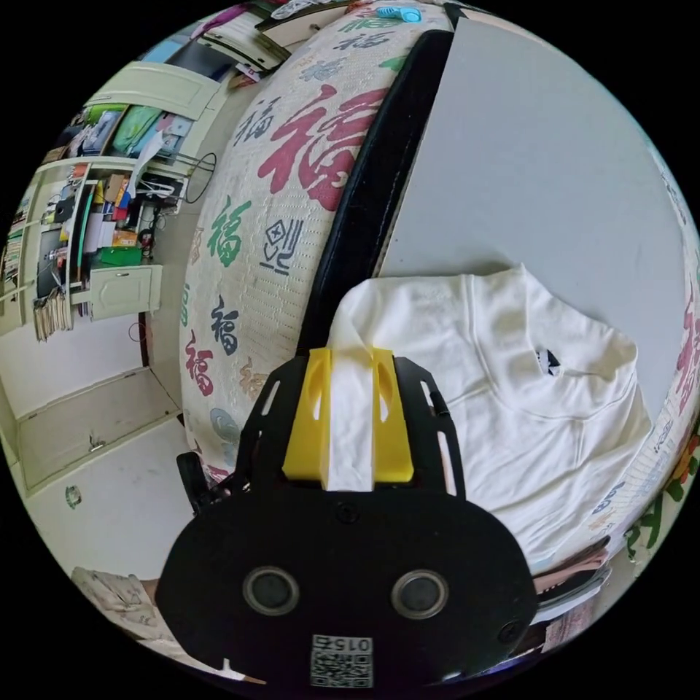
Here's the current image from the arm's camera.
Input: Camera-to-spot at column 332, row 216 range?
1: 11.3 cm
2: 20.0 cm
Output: 2: 20.0 cm
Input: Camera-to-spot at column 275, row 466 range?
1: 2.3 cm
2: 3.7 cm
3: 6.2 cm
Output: 3: 6.2 cm
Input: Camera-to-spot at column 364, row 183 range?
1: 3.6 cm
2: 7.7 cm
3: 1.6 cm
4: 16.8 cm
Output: 4: 16.8 cm
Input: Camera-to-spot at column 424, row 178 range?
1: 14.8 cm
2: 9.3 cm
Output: 1: 14.8 cm
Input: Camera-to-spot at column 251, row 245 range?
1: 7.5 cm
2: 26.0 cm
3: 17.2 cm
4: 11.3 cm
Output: 2: 26.0 cm
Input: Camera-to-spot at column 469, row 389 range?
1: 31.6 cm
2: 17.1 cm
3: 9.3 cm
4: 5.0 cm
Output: 2: 17.1 cm
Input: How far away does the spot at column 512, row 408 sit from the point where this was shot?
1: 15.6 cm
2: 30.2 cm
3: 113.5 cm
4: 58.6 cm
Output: 1: 15.6 cm
